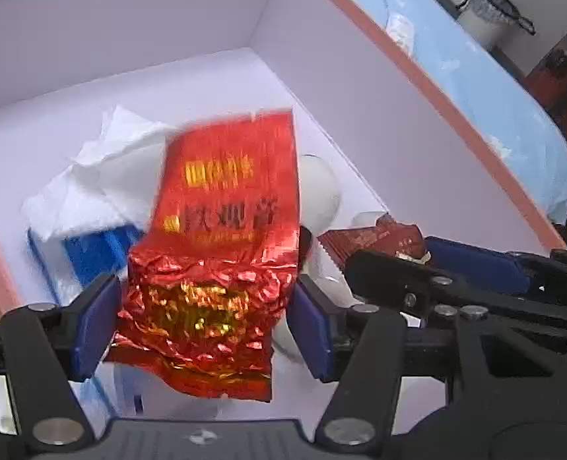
[request] Please report the distance between the lens and the crinkled red foil tea packet at (217, 264). Use a full sentence.
[reply] The crinkled red foil tea packet at (217, 264) sits 142 mm from the camera.
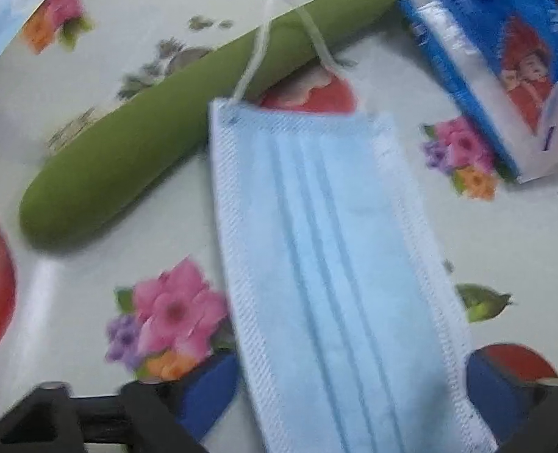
[request] Please report the distance between the lens and the green plush cucumber at (183, 137). Use a full sentence.
[reply] The green plush cucumber at (183, 137) sits 196 mm from the camera.
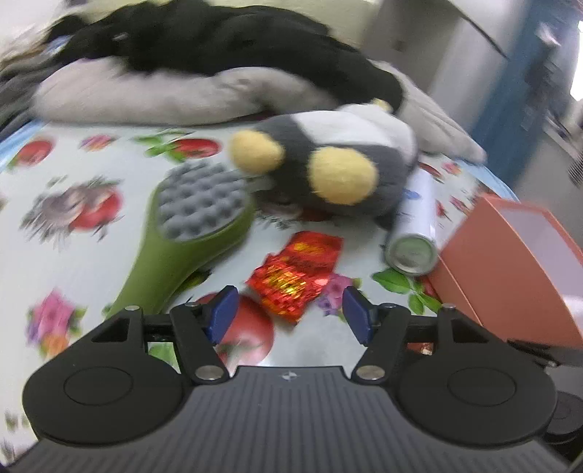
[request] Please report the distance between the lens and the green massage brush at (190, 226). Use a full sentence.
[reply] The green massage brush at (190, 226) sits 198 mm from the camera.
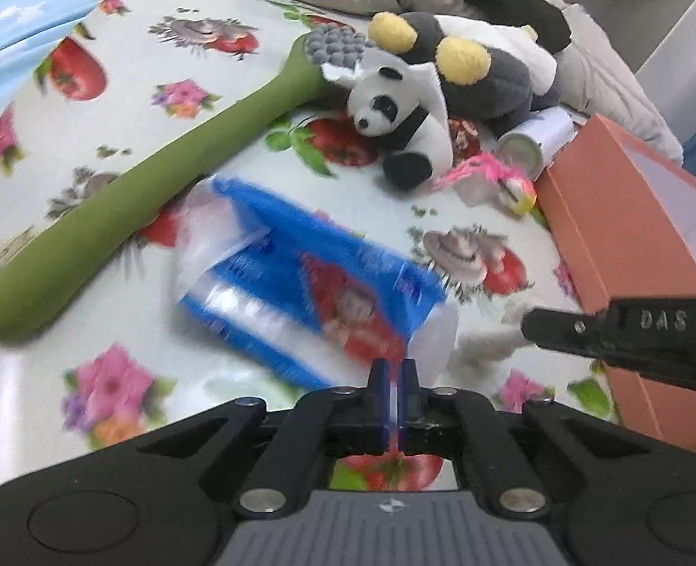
[request] Please report the distance between the lens and the long green plush at (160, 186). Use a full sentence.
[reply] The long green plush at (160, 186) sits 250 mm from the camera.
